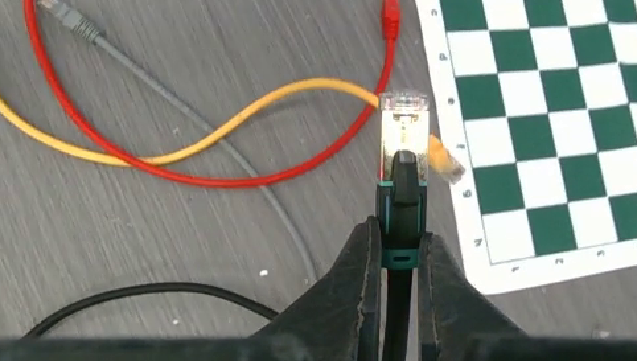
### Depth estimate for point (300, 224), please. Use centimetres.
40.7

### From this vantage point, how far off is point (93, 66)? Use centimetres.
41.7

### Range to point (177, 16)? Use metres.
0.429

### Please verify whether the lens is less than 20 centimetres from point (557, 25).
no

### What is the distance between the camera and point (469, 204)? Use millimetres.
420

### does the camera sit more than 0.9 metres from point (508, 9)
no

